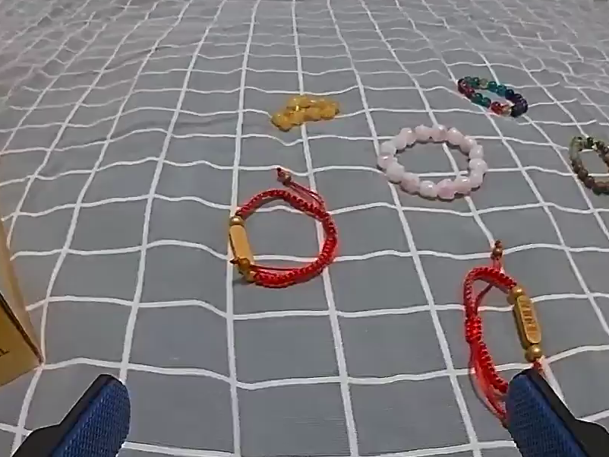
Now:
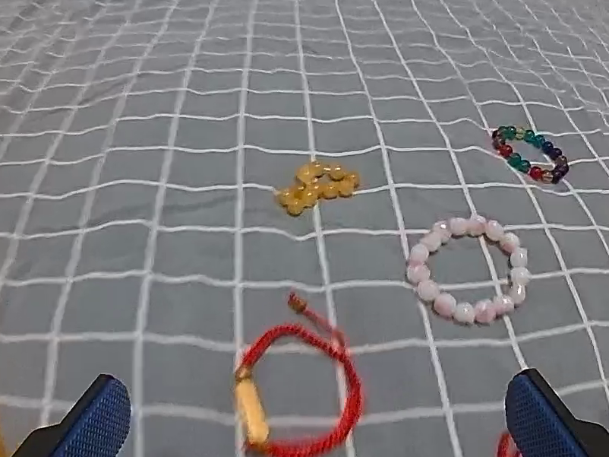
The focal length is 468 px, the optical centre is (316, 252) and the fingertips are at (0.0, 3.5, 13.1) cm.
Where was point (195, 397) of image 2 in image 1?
[194, 237]
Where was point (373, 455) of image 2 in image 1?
[347, 286]
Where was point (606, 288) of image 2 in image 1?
[562, 185]
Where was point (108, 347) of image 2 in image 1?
[124, 204]
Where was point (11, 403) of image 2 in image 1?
[33, 254]
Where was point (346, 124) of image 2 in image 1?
[331, 75]
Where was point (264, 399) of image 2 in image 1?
[252, 241]
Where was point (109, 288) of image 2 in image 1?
[128, 172]
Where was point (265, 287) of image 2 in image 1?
[258, 169]
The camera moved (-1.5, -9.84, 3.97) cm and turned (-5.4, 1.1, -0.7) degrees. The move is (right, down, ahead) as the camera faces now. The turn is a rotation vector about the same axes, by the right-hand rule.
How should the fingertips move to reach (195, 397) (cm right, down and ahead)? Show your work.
In image 1: (194, 237)
Lens distortion: small
With the camera's turn undone = (194, 237) rotated by (5.4, -1.1, 0.7) degrees = (184, 191)
Disparity in y = 191 - 397 = -206 px
Pixels from centre = 191 - 252 = -61 px
Depth = (focal length * move down - pixels from centre * move ahead) / disparity = (468 * (-9.84) - (-61) * 3.97) / (-206) = (-4605.12 - (-242.17)) / (-206) = -4362.95 / (-206) = 21.2 cm
Right of the camera ≈ -5.8 cm
Down from the camera ≈ 6.9 cm
Offset = (right, down, depth) - fingertips = (-5.8, 6.9, 21.2) - (0.0, 3.5, 13.1) = (-5.8, 3.4, 8.1) cm
Between the fingers? no
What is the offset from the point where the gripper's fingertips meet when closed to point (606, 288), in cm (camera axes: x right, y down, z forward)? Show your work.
In image 1: (562, 185)
Lens distortion: too large to triangulate
Depth by eye ≈ 26.0 cm
Right of the camera ≈ 18.7 cm
Down from the camera ≈ 2.3 cm
Offset = (right, down, depth) - fingertips = (18.7, 2.3, 26.0) - (0.0, 3.5, 13.1) = (18.7, -1.2, 12.9) cm
Between the fingers? no
